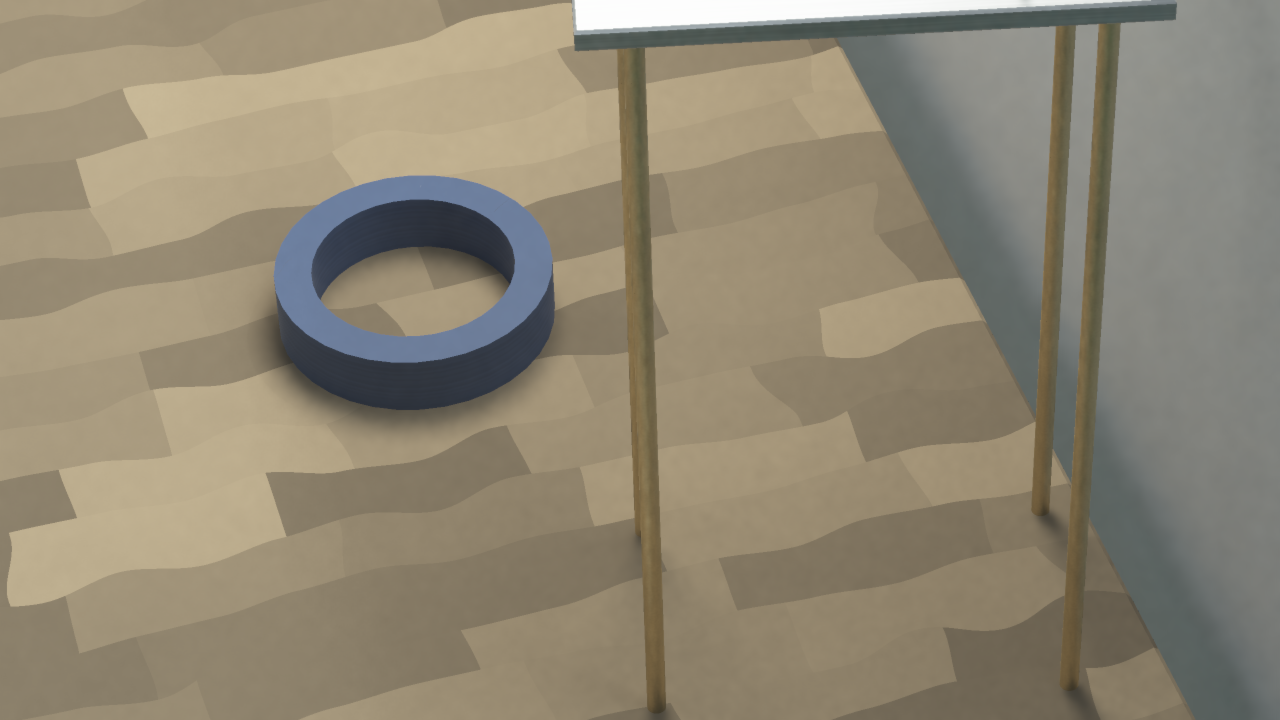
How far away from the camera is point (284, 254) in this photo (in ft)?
5.350

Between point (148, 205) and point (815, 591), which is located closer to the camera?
point (815, 591)

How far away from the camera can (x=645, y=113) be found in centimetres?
130.9

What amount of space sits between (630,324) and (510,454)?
121 mm

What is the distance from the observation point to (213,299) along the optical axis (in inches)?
64.93

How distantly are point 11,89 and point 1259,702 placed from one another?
57.3 centimetres

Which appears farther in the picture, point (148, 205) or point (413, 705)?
point (148, 205)

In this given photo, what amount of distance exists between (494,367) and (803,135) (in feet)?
0.602

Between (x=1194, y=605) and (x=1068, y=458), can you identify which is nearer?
(x=1194, y=605)

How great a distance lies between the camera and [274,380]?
161.6 cm

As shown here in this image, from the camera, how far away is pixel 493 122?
1720 millimetres

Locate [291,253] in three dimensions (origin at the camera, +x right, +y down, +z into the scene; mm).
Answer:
(-130, -40, 1631)

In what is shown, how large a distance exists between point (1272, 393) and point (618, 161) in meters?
0.371

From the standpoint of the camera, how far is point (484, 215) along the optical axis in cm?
164.4

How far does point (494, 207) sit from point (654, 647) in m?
0.244

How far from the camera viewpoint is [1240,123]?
1384mm

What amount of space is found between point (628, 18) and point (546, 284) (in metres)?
0.345

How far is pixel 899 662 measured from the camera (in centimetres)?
150.5

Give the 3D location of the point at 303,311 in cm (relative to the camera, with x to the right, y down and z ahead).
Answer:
(-12.4, -1.8, 160.8)

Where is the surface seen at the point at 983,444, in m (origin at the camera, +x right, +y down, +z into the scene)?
(0.125, 0.031, 1.582)

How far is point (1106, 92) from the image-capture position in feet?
4.299
